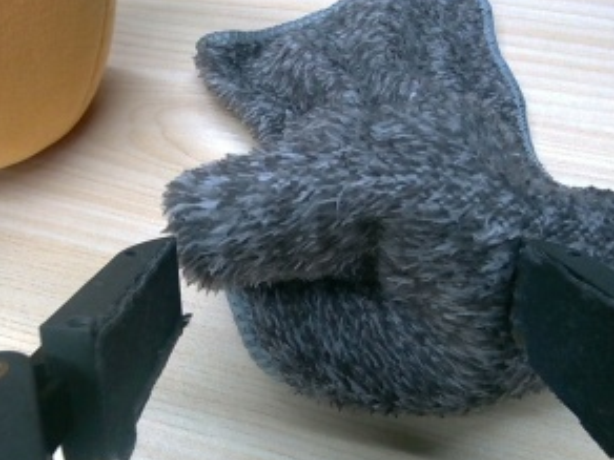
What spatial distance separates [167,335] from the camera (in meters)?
0.084

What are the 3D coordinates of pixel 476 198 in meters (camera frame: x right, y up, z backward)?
(0.035, 0.006, -0.094)

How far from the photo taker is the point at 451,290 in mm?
103

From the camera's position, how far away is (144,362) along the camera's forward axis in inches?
2.93

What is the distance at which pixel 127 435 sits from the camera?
69 millimetres

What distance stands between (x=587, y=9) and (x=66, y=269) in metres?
0.270

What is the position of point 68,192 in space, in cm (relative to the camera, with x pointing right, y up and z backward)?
(-9.7, 1.5, -18.5)

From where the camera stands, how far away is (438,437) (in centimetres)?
13.5

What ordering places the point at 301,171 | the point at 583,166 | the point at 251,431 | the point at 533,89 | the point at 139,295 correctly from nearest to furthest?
the point at 139,295
the point at 301,171
the point at 251,431
the point at 583,166
the point at 533,89

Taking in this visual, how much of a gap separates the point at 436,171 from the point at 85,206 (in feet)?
0.474

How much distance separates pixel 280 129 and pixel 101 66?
0.076 meters

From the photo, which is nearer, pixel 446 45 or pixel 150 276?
pixel 150 276

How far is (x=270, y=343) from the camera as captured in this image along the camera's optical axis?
131 mm

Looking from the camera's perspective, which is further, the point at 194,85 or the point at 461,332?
the point at 194,85

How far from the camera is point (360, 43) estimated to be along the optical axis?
7.27 inches

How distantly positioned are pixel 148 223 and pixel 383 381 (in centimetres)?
10.6

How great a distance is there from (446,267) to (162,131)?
0.146 m

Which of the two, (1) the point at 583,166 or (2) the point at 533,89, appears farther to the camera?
(2) the point at 533,89

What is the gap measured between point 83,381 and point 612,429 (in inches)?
3.06

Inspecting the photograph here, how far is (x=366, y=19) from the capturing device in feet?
0.630

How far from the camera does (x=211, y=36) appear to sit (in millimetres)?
202

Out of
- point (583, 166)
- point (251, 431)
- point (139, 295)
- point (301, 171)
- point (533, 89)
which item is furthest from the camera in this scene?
point (533, 89)

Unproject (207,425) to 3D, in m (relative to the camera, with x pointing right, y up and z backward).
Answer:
(-0.031, -0.060, -0.139)
